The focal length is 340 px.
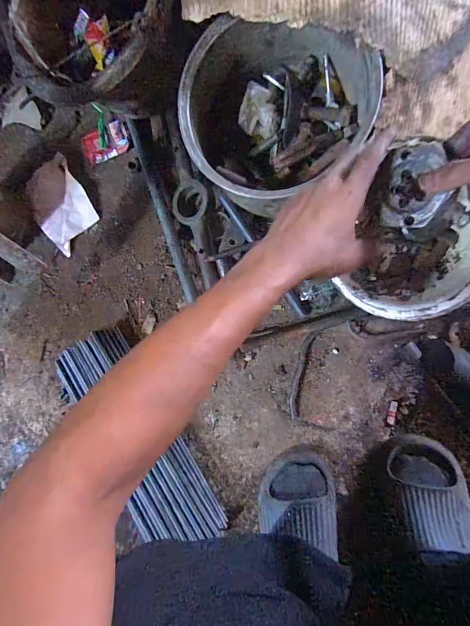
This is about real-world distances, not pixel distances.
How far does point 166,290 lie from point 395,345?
38.1 centimetres

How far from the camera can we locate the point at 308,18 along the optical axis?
368mm

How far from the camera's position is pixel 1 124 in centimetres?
67.0

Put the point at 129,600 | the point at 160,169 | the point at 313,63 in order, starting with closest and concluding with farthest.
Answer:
1. the point at 129,600
2. the point at 313,63
3. the point at 160,169

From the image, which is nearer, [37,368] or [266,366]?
[266,366]

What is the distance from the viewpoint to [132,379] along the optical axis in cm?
21.9

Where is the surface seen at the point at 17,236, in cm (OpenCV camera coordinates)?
(-38.5, -13.6, 59.6)

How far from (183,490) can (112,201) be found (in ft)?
1.653

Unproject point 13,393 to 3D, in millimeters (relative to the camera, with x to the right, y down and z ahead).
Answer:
(-400, 146, 607)

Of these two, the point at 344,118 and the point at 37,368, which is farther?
the point at 37,368

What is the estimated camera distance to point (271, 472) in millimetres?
504

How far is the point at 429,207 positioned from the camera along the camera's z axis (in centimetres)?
31.2

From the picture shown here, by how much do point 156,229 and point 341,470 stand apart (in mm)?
492

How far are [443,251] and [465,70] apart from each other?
0.224 metres

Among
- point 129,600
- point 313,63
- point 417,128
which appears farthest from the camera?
point 313,63

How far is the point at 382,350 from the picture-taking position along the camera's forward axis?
0.514 meters

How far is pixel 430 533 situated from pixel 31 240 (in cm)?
77.9

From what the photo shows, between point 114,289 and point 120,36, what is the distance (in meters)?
0.358

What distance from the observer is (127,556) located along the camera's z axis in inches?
13.51

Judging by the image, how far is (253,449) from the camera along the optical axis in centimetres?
53.5

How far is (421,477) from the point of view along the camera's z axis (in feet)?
1.498

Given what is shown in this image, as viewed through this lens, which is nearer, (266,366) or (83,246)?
(266,366)

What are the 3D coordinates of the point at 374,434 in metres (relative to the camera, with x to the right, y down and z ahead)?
(0.209, 0.182, 0.503)
